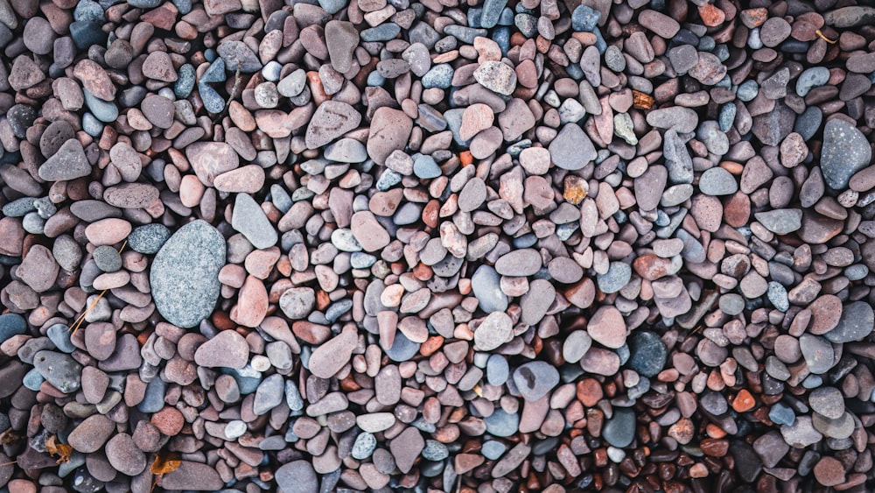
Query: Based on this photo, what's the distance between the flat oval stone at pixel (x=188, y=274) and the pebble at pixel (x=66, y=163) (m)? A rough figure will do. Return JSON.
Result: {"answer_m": 0.14}
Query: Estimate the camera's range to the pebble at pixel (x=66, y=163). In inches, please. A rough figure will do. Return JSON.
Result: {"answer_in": 25}
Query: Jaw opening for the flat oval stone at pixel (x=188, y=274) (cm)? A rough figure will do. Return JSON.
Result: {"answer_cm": 6}
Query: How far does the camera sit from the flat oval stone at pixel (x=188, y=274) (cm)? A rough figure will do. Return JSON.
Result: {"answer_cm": 67}
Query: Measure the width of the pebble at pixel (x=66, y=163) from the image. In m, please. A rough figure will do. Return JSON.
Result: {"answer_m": 0.03}
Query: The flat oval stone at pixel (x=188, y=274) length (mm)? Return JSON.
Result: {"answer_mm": 96}
